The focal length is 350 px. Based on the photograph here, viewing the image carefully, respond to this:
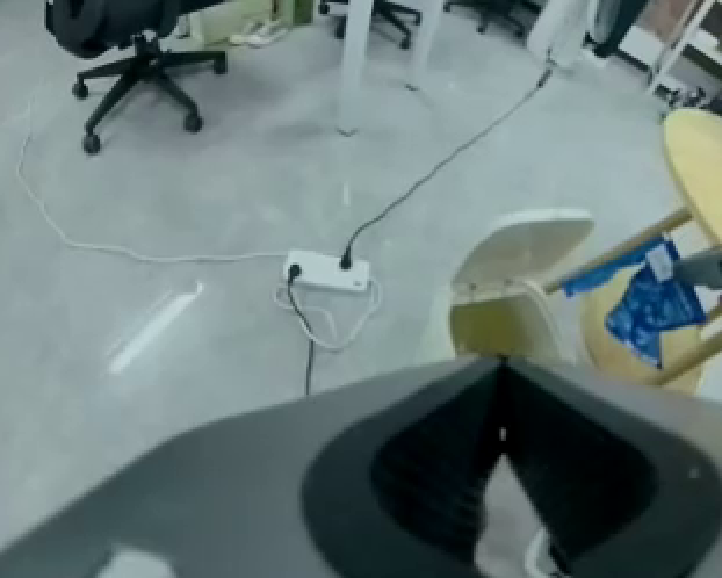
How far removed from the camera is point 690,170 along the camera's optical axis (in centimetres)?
30.9

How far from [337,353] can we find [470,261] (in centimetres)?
55.2

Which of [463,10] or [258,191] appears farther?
[463,10]

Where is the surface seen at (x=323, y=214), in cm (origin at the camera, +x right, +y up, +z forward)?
(-12.0, 22.5, 111.7)

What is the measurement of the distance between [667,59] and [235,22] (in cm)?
321.3

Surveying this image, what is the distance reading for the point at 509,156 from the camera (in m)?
1.32

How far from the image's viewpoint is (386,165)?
123.1 cm

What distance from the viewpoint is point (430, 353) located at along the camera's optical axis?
606 mm

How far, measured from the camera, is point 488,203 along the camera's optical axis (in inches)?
46.76

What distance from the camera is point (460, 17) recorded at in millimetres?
2020

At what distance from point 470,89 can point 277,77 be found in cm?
95.6

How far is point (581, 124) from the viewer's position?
1.52 m

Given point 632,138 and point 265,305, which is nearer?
point 265,305

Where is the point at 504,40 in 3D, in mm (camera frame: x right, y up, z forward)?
(931, 1765, 1931)

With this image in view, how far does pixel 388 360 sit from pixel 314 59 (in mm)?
1432

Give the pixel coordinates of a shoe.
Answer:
(532, 562)

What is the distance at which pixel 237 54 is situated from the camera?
58.56 inches

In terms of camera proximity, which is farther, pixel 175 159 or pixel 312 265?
pixel 175 159
